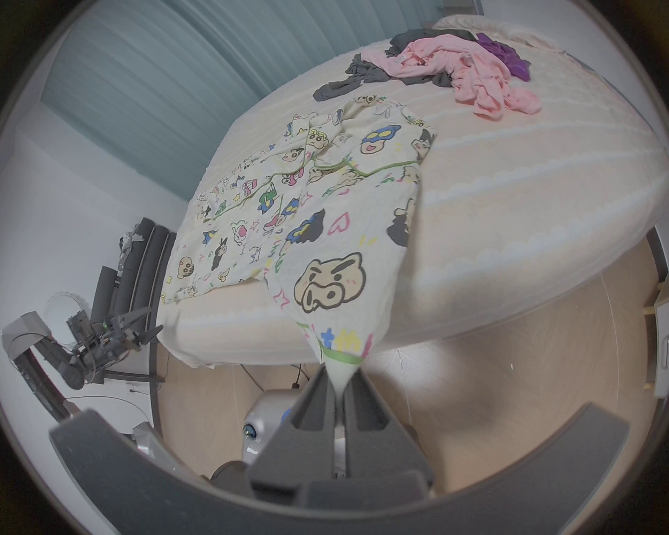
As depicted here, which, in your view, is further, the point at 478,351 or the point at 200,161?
the point at 200,161

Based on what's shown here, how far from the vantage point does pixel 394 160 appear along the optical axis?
171 mm

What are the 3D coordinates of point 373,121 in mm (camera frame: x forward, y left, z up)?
(230, -62, 229)

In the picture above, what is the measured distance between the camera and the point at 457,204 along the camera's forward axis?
150mm

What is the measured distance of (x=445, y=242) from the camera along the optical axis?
14.6 centimetres

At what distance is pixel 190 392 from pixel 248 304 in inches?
53.73

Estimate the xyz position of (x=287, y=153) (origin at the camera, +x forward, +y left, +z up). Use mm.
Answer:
(309, 91, 224)

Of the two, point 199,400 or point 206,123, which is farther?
point 206,123

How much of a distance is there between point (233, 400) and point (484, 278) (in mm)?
1077

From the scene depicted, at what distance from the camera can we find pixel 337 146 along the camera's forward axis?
243 millimetres

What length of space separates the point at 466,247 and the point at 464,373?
0.475m

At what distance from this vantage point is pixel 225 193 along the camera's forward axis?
39.9 centimetres

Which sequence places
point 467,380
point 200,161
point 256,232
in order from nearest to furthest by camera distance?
point 256,232
point 467,380
point 200,161

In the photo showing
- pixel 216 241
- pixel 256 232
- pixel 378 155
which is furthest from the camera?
pixel 216 241

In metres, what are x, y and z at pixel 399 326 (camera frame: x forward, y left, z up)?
(0.168, -0.065, -0.058)

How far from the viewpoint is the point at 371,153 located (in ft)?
0.597

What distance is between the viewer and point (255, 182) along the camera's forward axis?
12.91 inches

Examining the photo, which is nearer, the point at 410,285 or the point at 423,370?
the point at 410,285

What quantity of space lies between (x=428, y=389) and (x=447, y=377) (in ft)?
0.216

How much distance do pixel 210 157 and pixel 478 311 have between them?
88.93 inches

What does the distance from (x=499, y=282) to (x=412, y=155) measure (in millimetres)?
158

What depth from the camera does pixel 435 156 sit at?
17.8 cm

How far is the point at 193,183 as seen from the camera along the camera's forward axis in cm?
164.8
